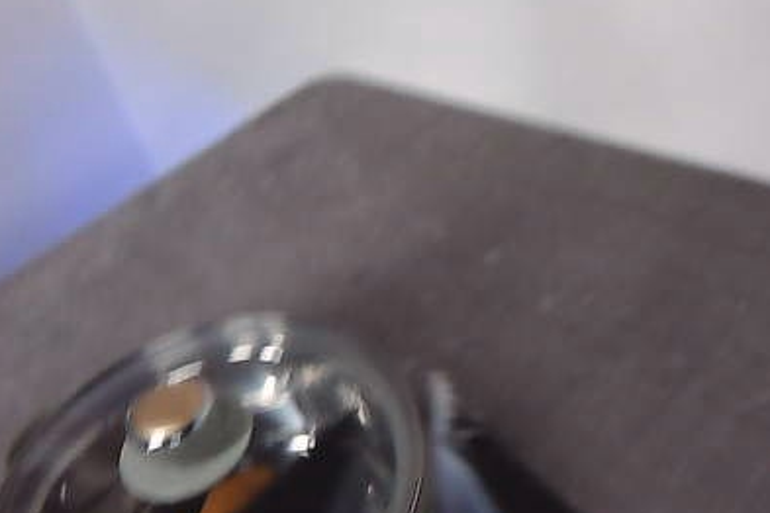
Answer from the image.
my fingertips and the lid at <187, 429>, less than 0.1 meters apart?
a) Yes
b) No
b
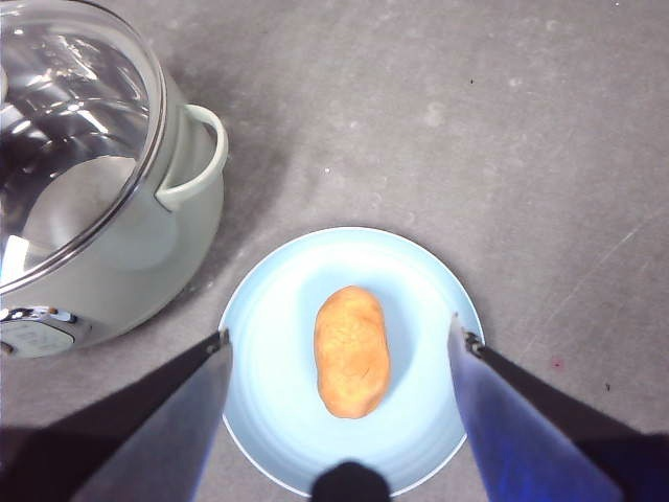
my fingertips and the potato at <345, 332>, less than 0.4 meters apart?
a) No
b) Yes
b
